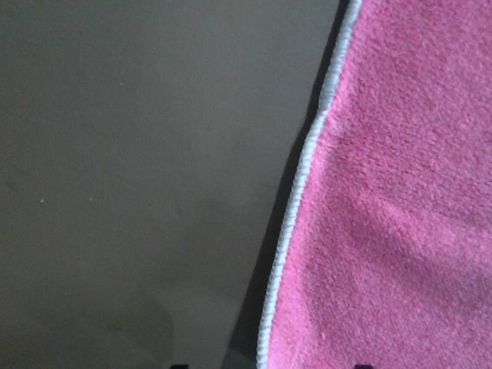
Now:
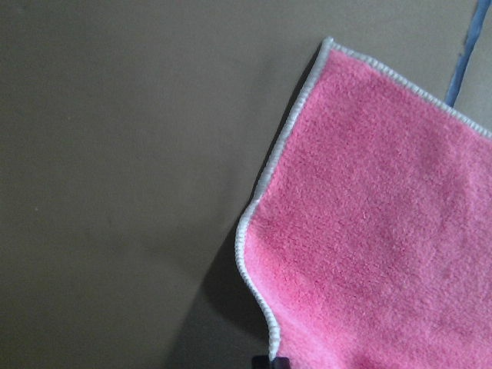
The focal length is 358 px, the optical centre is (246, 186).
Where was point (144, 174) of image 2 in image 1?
[216, 149]
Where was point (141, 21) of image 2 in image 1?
out of view
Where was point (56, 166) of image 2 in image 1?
[110, 145]
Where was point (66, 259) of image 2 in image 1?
[130, 258]
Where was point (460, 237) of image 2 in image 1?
out of view
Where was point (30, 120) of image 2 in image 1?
[75, 89]
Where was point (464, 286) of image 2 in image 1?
out of view
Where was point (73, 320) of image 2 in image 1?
[143, 331]
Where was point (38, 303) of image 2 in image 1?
[102, 313]
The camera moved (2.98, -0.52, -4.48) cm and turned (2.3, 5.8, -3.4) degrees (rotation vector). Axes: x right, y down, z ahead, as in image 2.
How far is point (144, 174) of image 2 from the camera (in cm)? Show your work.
Same point in image 1: (216, 149)
Lens distortion: small
Corrected for the turn = (216, 149) rotated by (-2.3, -5.8, 3.4) degrees = (181, 160)
Disparity in x = 181 − 144 = 37 px
Pixels from centre = 181 − 246 = -65 px
Depth = (focal length × move right − pixels from centre × move ahead) / disparity = (358 × 2.98 − (-65) × (-4.48)) / 37 = (1066.84 − 291.2) / 37 = 775.64 / 37 = 21.0 cm
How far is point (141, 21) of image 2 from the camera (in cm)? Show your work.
Same point in image 1: out of view, so can't triangulate
Depth ≈ 20.5 cm
